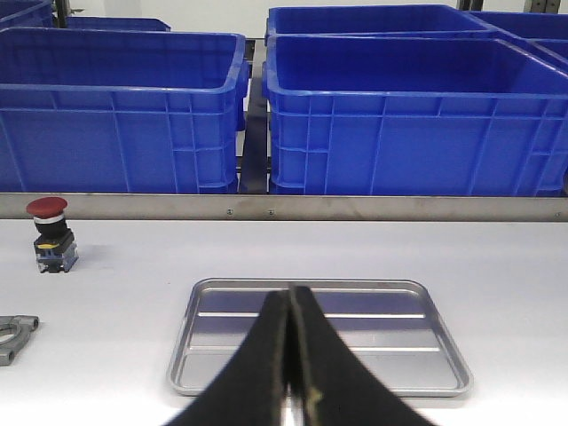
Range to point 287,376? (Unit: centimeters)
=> Looks like 9.1 centimeters.
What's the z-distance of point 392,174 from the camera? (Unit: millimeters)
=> Roughly 592 millimeters.
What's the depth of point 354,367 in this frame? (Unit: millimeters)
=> Close to 77 millimeters.
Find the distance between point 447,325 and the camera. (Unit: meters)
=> Close to 0.415 meters.
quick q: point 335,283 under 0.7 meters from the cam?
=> yes
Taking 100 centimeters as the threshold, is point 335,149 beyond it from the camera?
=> no
